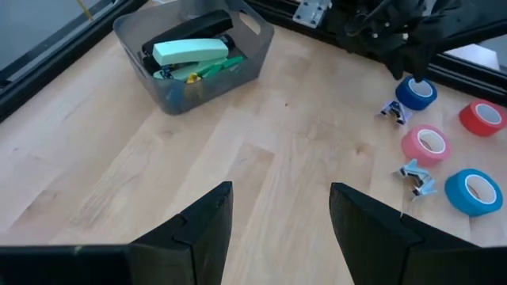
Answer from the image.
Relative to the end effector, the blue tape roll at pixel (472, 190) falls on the right.
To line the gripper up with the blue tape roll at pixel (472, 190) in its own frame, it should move 28.5 cm right and 12.1 cm down.
